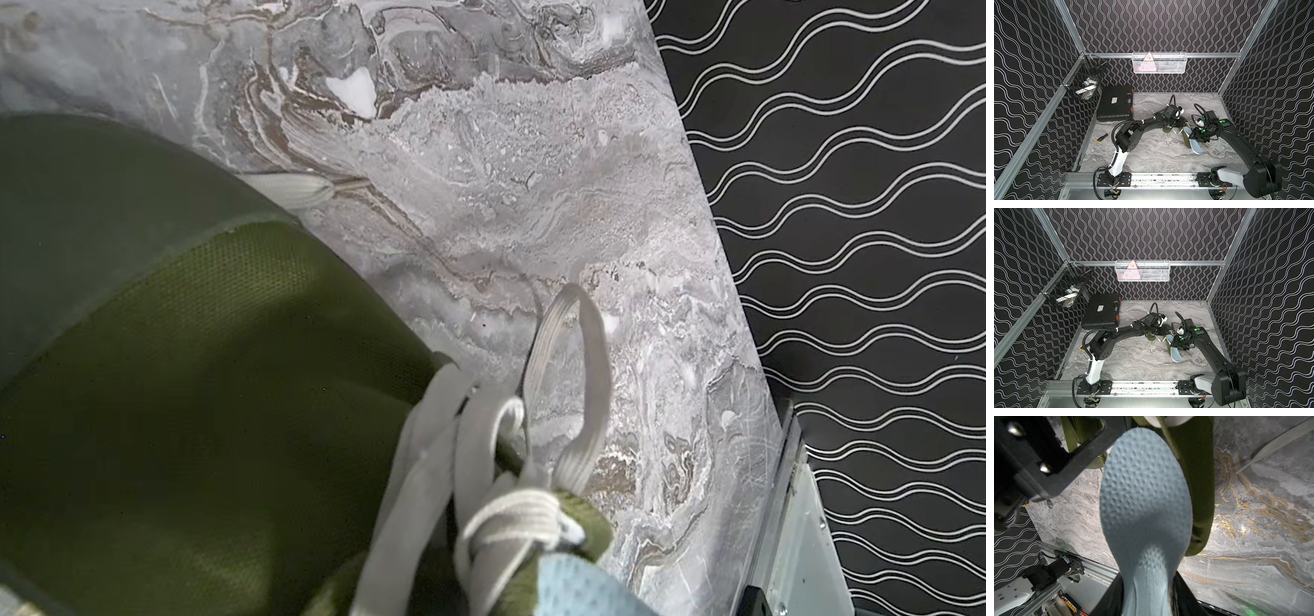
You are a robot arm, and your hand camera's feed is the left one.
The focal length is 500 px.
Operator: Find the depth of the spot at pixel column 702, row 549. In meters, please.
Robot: 0.341 m
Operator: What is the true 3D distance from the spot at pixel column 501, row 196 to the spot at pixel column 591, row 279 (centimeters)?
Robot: 7.8 cm
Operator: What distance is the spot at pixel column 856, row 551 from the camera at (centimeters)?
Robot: 55.2 cm
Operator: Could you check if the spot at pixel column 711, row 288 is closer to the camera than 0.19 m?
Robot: No
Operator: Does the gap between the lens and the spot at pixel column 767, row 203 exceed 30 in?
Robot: No
